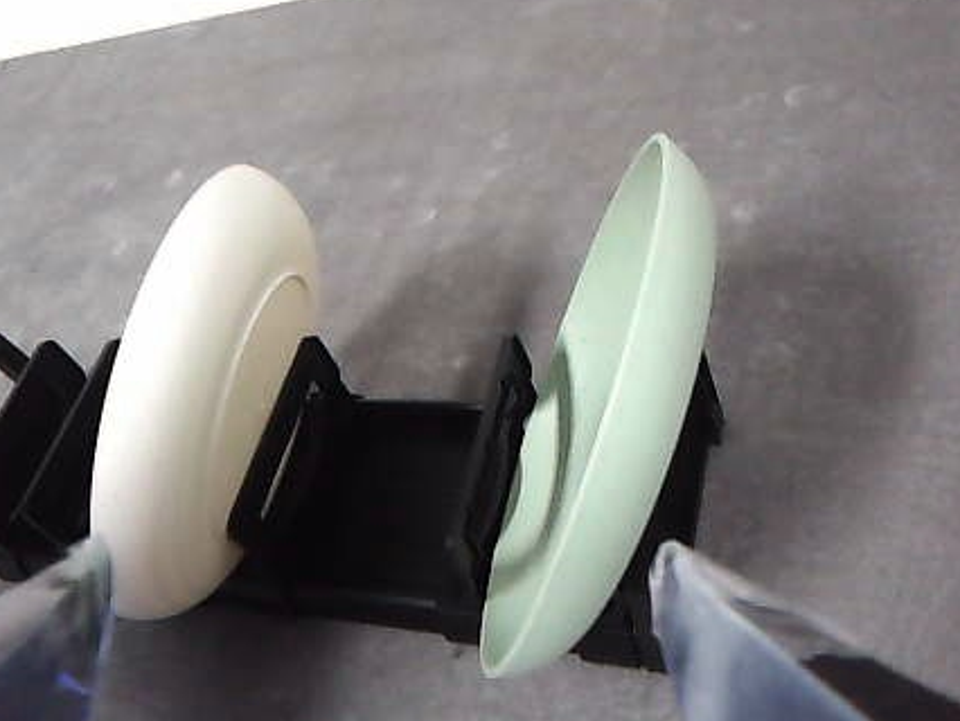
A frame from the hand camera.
Project the fingertip-to-rack at 370,494 vector onto the approach axis: how long is it? Write numbers in words.
thirty-three centimetres

